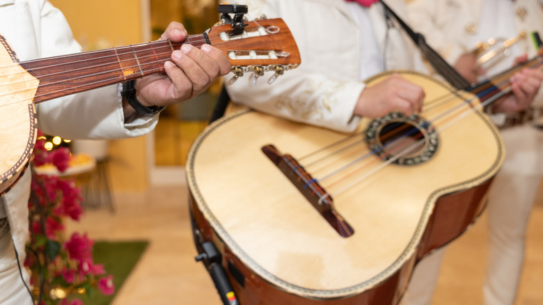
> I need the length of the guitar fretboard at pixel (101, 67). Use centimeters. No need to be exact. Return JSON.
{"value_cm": 25}
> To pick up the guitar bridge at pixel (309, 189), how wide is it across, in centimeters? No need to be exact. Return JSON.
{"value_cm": 4}
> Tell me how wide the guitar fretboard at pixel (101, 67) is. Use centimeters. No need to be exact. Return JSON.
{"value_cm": 5}
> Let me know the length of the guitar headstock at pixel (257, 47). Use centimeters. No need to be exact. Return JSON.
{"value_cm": 15}
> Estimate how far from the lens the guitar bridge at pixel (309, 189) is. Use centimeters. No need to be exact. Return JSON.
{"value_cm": 116}
